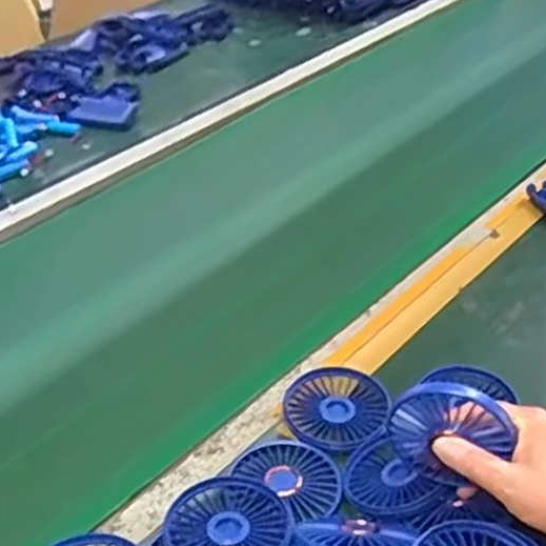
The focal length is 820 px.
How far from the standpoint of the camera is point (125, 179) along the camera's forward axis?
3.584 feet

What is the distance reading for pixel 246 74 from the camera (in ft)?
4.046

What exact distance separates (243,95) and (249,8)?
317mm

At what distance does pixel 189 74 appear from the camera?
1.227 meters

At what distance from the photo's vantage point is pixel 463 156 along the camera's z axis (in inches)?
52.58

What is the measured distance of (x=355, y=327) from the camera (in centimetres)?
73.7

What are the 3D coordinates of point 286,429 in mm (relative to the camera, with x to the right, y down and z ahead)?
(11, 127, 650)

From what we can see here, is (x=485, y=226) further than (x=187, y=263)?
No

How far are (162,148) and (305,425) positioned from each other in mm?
577

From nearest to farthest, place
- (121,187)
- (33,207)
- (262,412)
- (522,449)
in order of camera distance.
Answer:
(522,449)
(262,412)
(33,207)
(121,187)

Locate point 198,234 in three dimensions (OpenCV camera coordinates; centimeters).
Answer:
(-10.5, -5.1, 119.7)

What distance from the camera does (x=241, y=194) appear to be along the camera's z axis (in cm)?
123.2

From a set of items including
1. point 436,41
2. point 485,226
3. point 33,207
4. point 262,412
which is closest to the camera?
point 262,412

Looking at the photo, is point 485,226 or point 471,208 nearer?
point 485,226

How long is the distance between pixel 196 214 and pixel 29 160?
0.250 meters

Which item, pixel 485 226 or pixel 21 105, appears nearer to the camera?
pixel 485 226

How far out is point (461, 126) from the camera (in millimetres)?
1316

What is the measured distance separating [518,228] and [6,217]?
552 mm

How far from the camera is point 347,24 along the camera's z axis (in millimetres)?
1356

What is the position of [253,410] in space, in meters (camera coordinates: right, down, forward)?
(-0.017, 0.114, 0.668)

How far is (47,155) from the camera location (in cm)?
104.1

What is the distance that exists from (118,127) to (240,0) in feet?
1.459

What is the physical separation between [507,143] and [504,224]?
0.523 meters
